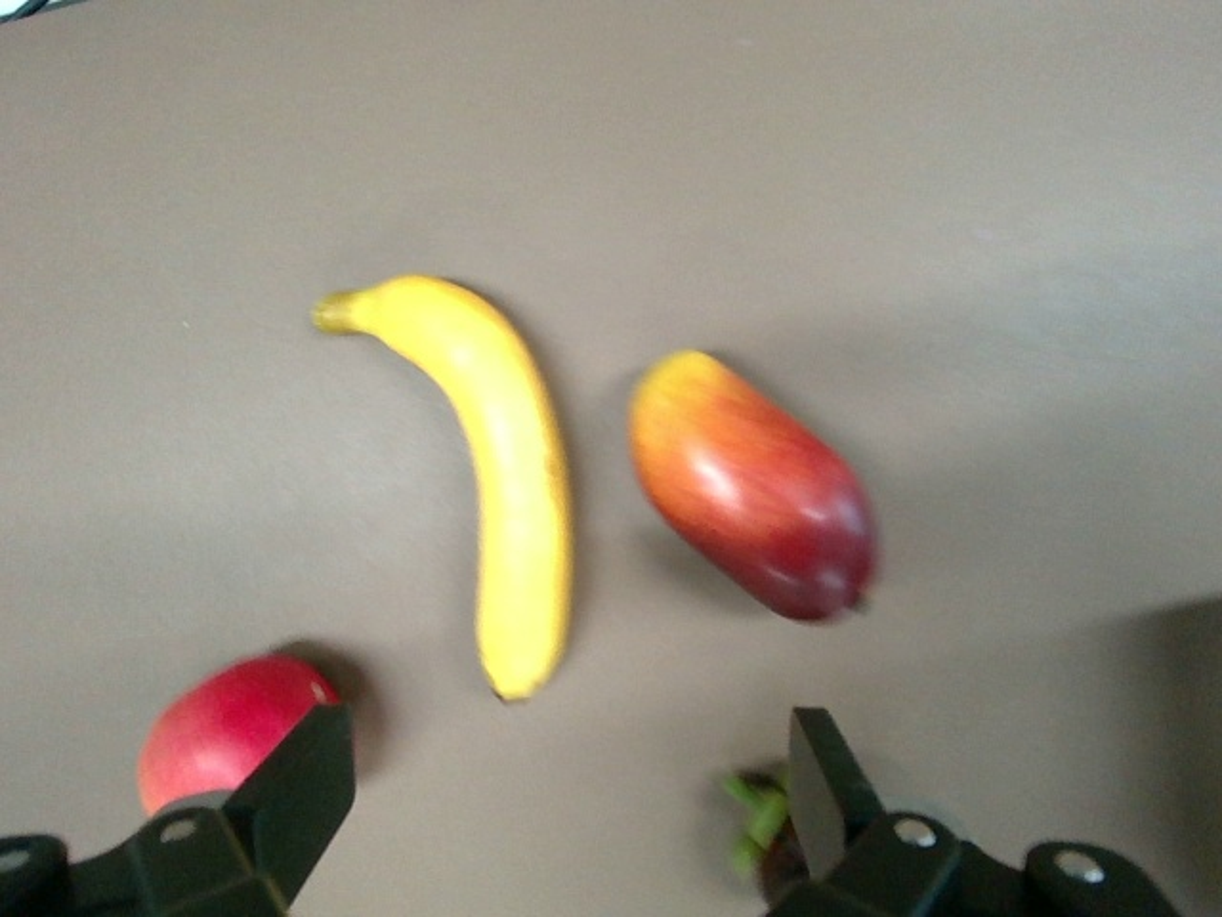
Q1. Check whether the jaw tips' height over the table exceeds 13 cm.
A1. Yes.

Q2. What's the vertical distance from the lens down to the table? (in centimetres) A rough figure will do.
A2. 33 cm.

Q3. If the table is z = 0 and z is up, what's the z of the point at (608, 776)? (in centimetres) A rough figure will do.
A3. 0 cm.

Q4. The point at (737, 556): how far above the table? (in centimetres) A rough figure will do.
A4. 5 cm.

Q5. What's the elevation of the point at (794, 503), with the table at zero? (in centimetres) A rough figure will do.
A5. 6 cm.

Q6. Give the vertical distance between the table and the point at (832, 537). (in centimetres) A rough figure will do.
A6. 5 cm.

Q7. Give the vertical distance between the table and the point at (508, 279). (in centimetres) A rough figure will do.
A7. 0 cm.

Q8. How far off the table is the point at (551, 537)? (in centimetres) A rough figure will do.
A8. 4 cm.

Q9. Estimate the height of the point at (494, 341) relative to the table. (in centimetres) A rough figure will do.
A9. 3 cm.

